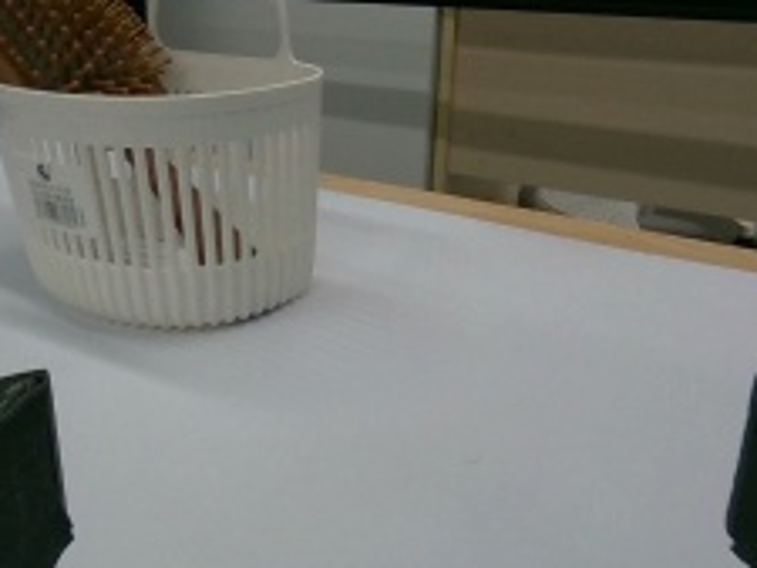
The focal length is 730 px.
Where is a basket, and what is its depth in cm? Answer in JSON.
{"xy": [163, 183], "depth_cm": 28.8}
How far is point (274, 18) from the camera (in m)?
1.59
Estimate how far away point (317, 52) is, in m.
1.57
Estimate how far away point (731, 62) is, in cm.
119.6
